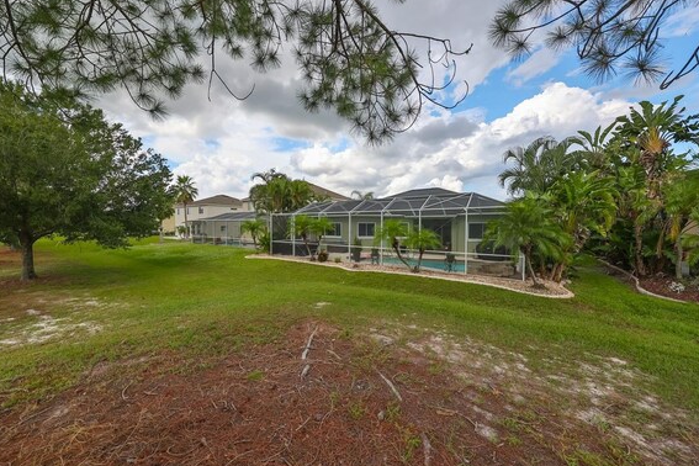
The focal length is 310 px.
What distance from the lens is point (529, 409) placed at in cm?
255

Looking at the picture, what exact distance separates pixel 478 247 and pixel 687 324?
6293 millimetres

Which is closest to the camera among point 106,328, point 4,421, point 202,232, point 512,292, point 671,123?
point 4,421

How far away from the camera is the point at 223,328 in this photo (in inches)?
168

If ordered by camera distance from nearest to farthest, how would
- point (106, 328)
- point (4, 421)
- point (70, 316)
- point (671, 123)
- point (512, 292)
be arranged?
point (4, 421), point (106, 328), point (70, 316), point (512, 292), point (671, 123)

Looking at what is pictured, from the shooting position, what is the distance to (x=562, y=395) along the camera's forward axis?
2.95 m

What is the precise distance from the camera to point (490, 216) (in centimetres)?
1192

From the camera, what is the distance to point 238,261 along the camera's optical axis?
49.3ft

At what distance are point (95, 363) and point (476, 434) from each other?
11.8ft

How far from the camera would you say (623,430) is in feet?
7.90

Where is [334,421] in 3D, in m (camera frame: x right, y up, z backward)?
(-0.10, -1.24, -2.07)

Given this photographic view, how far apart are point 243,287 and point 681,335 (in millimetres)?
9730

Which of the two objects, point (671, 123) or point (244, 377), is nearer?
point (244, 377)

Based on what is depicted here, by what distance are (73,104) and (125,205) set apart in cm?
1153

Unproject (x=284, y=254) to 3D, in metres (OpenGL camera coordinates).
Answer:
(-3.52, -1.16, -16.78)

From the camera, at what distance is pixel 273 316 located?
16.3 ft

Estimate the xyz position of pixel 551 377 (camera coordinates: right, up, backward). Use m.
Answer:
(2.16, -1.55, -3.37)

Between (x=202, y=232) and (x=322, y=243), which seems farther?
(x=202, y=232)

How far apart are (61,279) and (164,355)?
11687 mm

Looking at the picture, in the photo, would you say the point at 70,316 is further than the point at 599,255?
No

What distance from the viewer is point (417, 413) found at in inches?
89.0

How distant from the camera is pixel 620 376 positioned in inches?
140

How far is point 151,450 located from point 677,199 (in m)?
11.6
